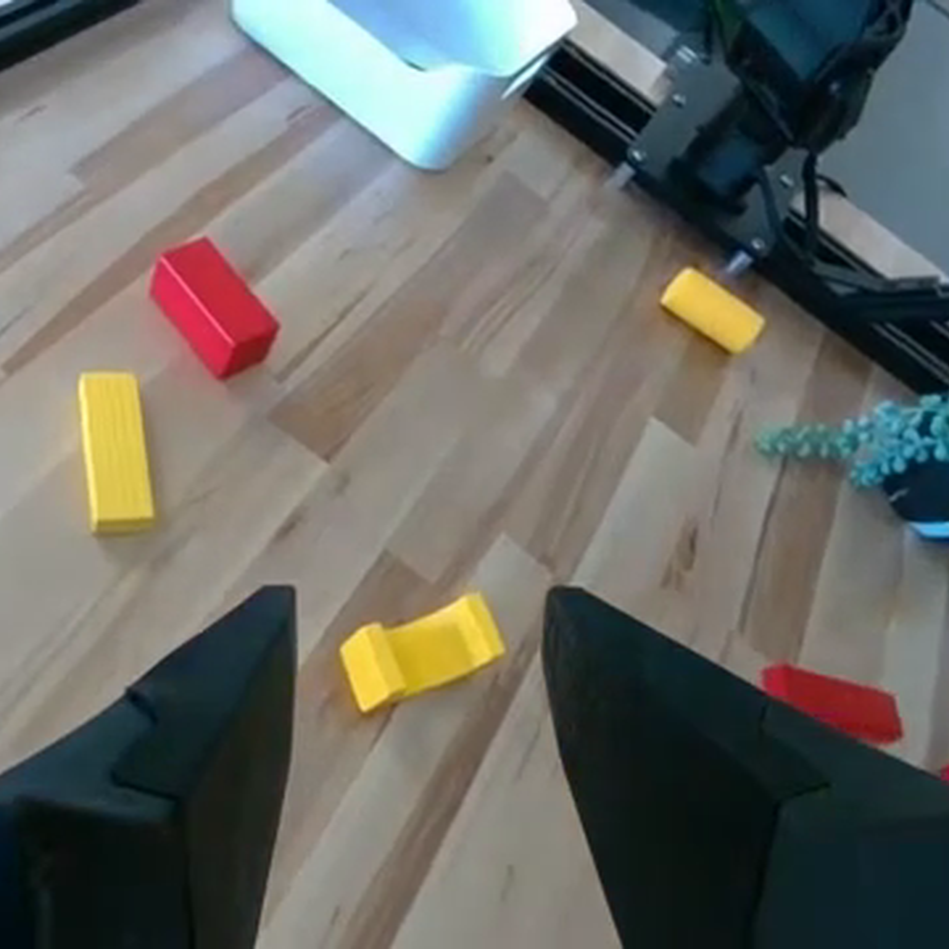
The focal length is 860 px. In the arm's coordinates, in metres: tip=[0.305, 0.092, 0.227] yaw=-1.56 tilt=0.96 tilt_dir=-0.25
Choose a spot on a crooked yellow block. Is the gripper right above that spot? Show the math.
Crooked yellow block: at (423, 649)
Spot straight below the gripper: (156, 879)
Error right in the picture ≈ 0.102 m
Error up in the picture ≈ 0.095 m
Picture right, in the arm's axes = (cos(yaw), sin(yaw)) = (cos(-1.56), sin(-1.56)) = (0.011, -1.000)
Picture up, in the arm's axes = (-sin(yaw), cos(yaw)) = (1.000, 0.011)
Move = error right × picture right + error up × picture up = 0.102 × (0.011, -1.000) + 0.095 × (1.000, 0.011) = (0.096, -0.101) m
Goal = tip + move = (0.305, 0.092) + (0.096, -0.101) = (0.401, -0.009) m
Length of the move = √(0.096² + (-0.101)²) = 0.139 m
Lined up (within 0.02 m)? 0.139 ≥ 0.02, so no
